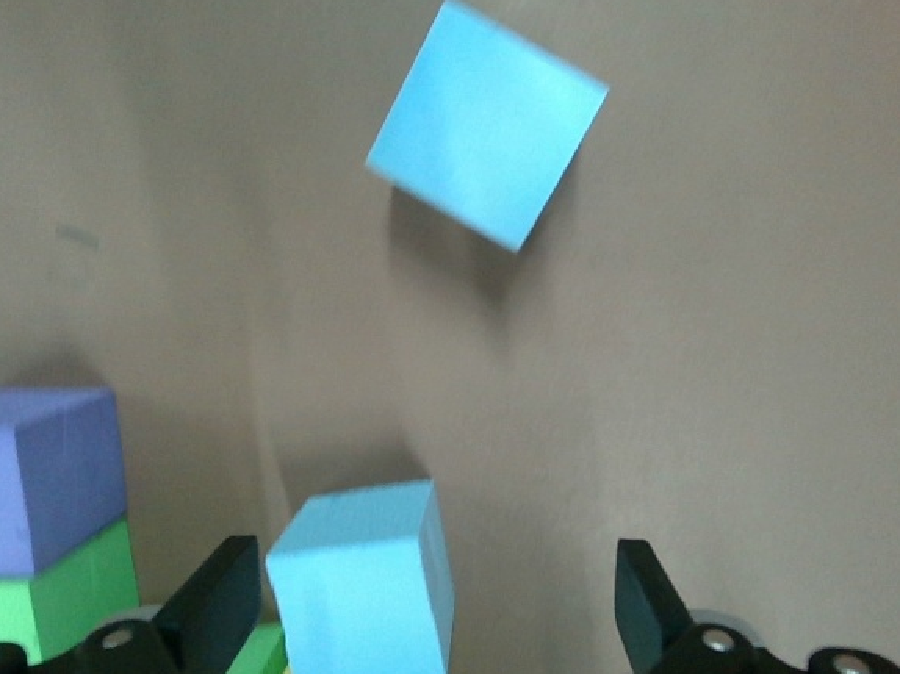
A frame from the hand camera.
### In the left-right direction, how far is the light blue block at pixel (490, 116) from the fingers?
It's 0.6 inches right.

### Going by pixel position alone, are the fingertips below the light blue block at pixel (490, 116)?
Yes.

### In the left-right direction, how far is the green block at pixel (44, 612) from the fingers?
It's 6.2 inches left.

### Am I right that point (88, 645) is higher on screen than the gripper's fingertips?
No.

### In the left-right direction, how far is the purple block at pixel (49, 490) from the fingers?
It's 6.2 inches left.

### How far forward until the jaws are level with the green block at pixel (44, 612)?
2.6 inches or so.

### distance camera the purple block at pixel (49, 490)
Maybe 9.3 inches.

